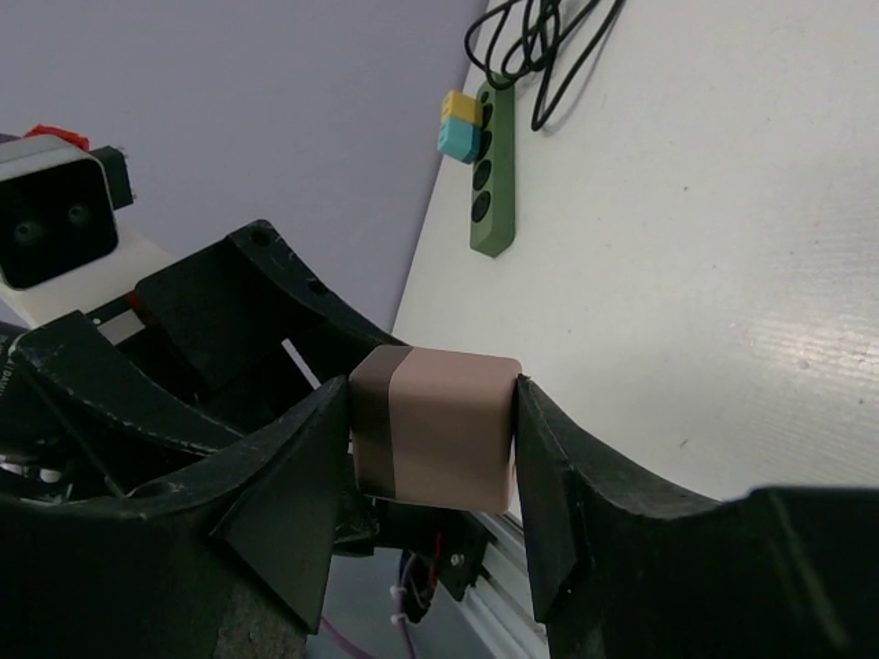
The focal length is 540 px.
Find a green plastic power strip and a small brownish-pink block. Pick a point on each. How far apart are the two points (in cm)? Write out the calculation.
Green plastic power strip: pixel (492, 212), depth ≈ 57.1 cm
Small brownish-pink block: pixel (431, 411), depth ≈ 13.8 cm
Gap across the image ≈ 15.1 cm
Depth gap = 57.1 - 13.8 = 43.3 cm
Total distance = √(gap across the image² + depth gap²) = √(15.1² + 43.3²) = 45.9 cm
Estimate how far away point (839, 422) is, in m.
0.256
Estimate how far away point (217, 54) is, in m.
0.693
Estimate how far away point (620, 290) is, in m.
0.412
